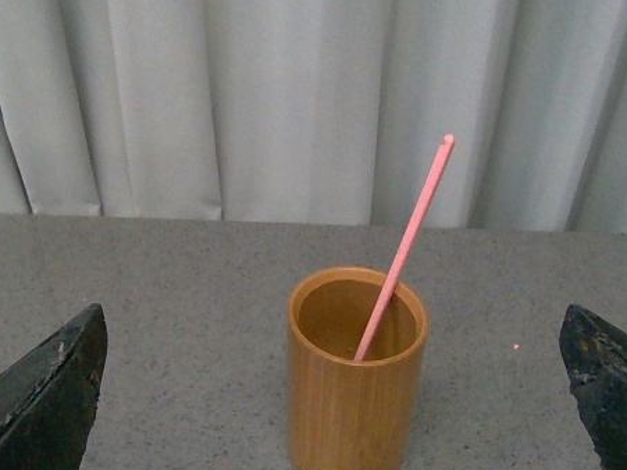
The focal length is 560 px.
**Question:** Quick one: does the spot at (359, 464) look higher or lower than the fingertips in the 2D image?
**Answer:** lower

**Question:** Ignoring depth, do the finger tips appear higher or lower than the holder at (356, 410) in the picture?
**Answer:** higher

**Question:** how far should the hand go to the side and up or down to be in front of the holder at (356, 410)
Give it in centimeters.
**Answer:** right: 3.6 and down: 19.1

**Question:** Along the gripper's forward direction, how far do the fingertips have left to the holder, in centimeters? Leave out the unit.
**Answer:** 13.2

